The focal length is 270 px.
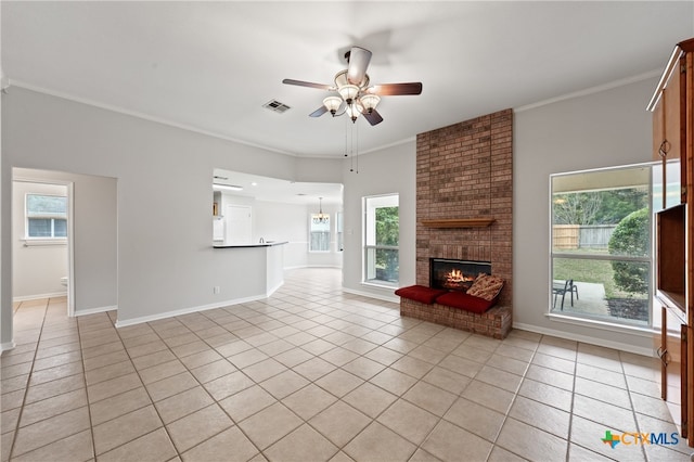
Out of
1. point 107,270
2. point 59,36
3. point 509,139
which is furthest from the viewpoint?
point 107,270

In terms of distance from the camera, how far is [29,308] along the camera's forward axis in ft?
15.2

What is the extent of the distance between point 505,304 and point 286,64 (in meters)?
4.24

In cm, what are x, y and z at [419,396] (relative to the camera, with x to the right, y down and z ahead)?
(62, 141, 227)

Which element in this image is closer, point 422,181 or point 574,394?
point 574,394

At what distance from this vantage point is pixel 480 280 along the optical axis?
4.04 meters

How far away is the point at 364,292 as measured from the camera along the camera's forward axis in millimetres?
5895

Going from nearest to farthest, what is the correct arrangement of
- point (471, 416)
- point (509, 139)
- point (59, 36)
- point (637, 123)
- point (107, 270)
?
point (471, 416)
point (59, 36)
point (637, 123)
point (509, 139)
point (107, 270)

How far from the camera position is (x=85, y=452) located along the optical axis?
1.68 m

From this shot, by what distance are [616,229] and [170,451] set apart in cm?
493

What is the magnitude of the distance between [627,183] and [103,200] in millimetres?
7833

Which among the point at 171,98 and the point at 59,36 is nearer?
the point at 59,36

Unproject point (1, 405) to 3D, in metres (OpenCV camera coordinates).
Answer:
(-2.76, 1.39, 2.13)

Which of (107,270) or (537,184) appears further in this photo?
(107,270)

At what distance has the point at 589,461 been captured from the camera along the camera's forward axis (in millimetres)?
1644

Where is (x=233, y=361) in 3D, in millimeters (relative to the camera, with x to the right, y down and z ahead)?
(-1225, 1412, 2873)

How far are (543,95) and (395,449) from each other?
14.2 feet

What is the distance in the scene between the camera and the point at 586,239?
11.4 feet

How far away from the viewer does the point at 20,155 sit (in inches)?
126

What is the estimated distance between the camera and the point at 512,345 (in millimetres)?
3285

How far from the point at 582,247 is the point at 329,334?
356 centimetres

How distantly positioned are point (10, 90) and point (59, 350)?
3.12 metres

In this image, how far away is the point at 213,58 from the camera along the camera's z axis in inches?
106
